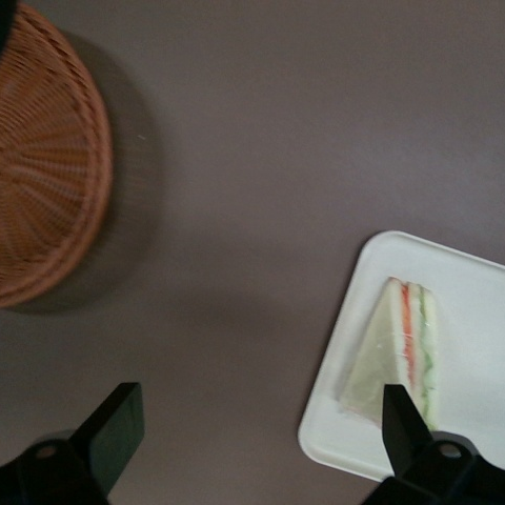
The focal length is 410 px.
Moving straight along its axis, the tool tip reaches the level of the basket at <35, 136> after 26.4 centimetres.
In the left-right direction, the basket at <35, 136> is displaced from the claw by 24.5 centimetres left.
